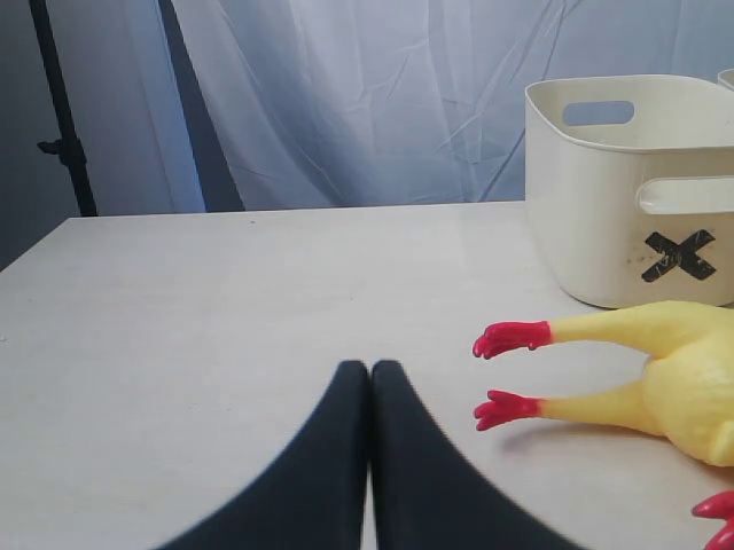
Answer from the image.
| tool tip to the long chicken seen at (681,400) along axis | 6.1 in. |
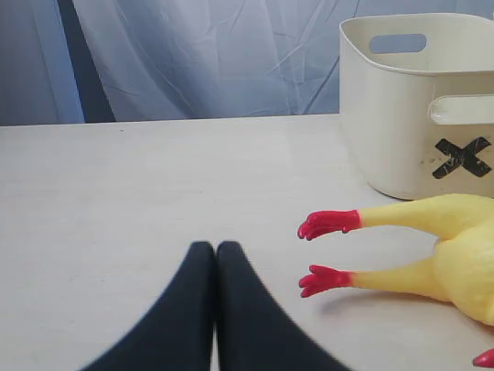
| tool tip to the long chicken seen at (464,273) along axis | 6.1 in. |
